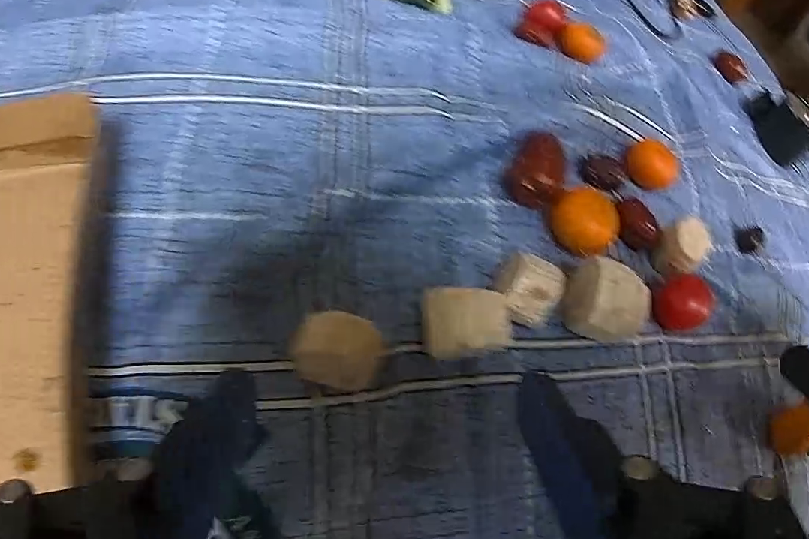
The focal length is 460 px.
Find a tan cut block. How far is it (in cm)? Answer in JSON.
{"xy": [606, 301], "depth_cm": 17.2}
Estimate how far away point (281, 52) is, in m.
0.238
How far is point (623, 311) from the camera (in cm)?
17.2
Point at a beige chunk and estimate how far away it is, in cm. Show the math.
Pixel: (335, 348)
Edge pixels: (294, 336), (380, 364)
Apparent size = √((380 - 294)² + (364 - 336)²) = 90 px
Real size ≈ 3.0 cm
Depth = focal length × real size / apparent size = 460 × 3.0 / 90 = 15.3 cm
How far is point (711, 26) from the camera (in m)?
0.430
